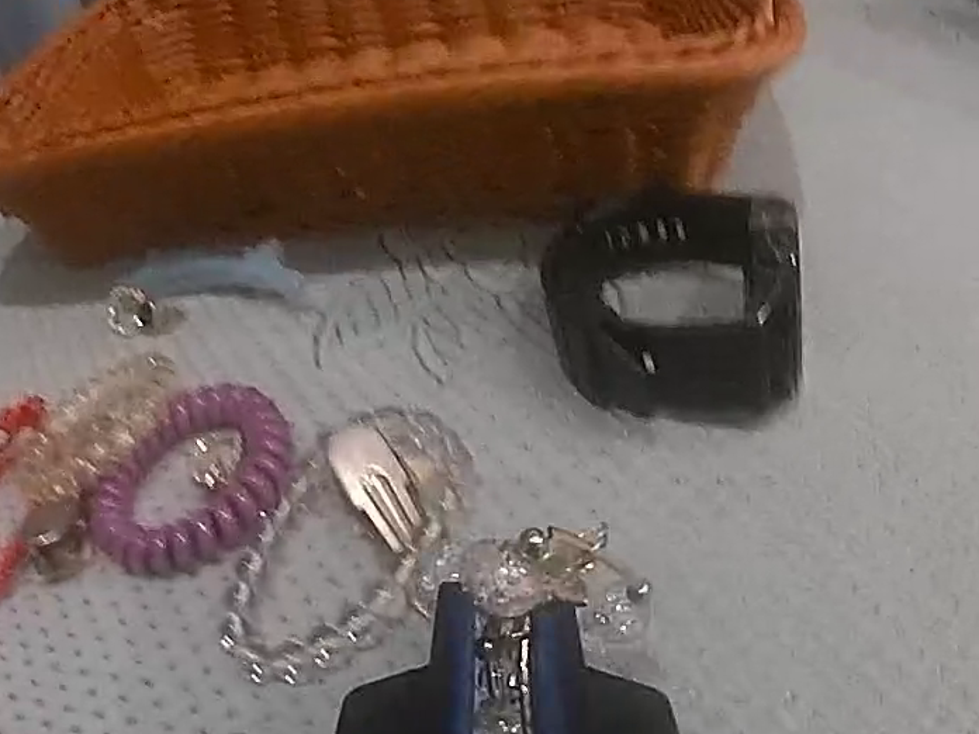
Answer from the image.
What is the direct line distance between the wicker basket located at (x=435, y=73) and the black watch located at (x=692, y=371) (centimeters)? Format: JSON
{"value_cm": 9.7}
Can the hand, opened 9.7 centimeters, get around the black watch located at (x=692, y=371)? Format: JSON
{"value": true}
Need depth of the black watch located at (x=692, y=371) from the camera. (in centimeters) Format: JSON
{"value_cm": 18.3}
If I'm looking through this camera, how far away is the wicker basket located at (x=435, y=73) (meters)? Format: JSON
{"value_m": 0.205}
